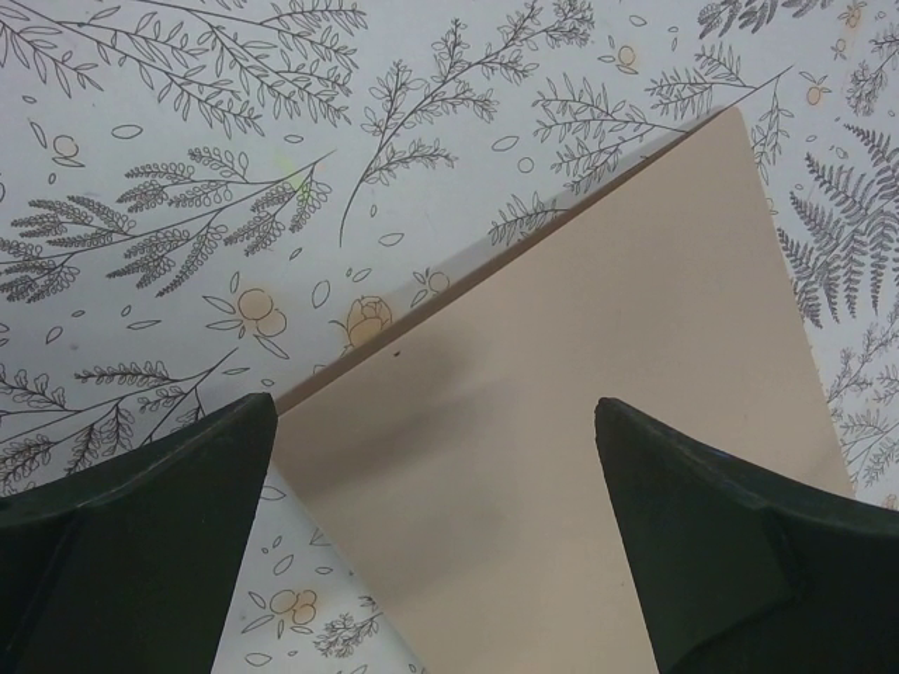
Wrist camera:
Counting only the direction the gripper points, the tan-brown cardboard folder is ahead of the jaw tips by 13 mm.
The off-center distance of the tan-brown cardboard folder from the gripper centerline is 4 mm to the right.
